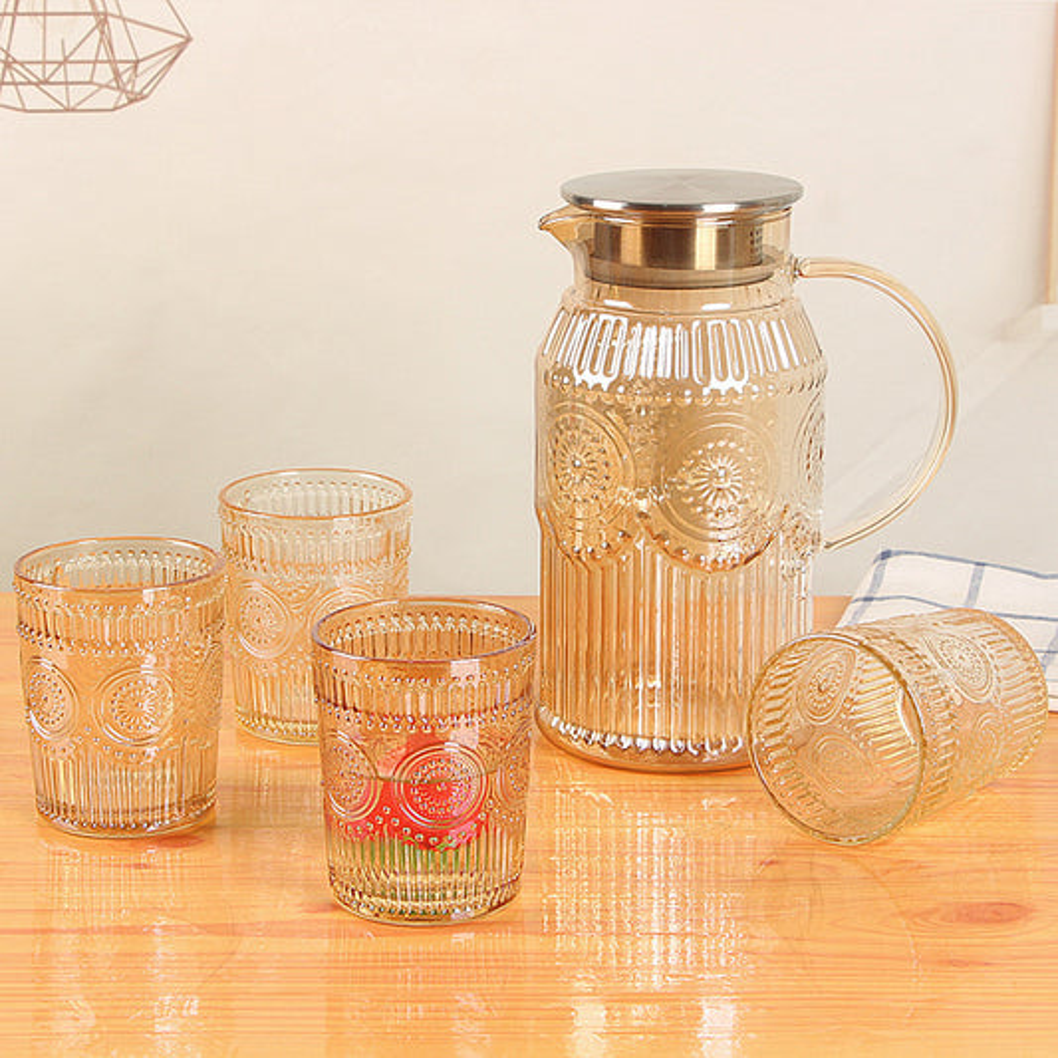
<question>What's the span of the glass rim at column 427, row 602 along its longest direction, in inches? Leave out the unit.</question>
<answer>3</answer>
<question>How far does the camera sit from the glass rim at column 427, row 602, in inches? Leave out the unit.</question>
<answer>38</answer>
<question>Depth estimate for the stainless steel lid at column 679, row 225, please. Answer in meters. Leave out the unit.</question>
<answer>0.98</answer>
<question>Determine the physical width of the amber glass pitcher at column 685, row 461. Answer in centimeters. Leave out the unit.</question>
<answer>16</answer>
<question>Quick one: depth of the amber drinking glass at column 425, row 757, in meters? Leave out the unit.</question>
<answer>0.88</answer>
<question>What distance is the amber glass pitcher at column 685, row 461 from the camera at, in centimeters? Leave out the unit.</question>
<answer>99</answer>
